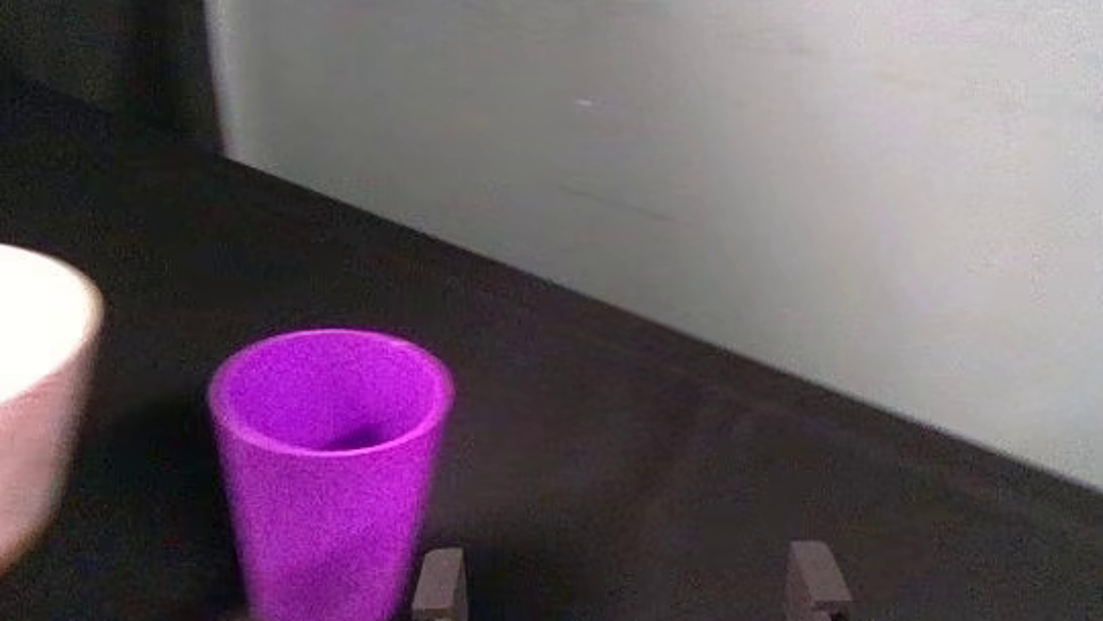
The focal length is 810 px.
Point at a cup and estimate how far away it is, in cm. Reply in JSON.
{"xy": [329, 417], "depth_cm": 27.0}
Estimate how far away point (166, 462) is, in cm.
32.4
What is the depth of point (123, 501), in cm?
30.4
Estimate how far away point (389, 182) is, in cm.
94.1
